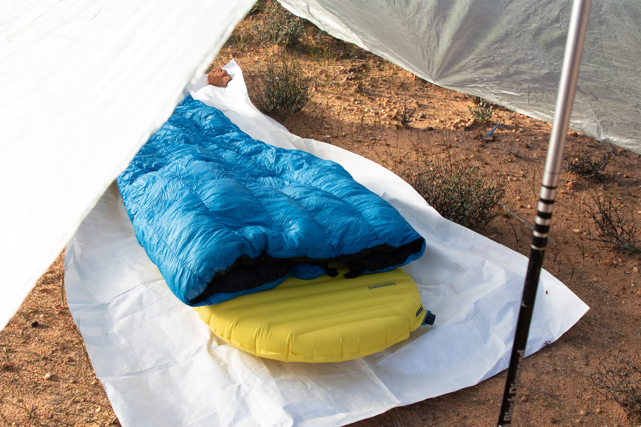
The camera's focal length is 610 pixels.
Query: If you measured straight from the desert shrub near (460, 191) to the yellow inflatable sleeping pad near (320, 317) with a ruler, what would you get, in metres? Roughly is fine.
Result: 0.7 metres
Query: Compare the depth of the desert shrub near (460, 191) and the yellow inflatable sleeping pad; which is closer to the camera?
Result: The yellow inflatable sleeping pad
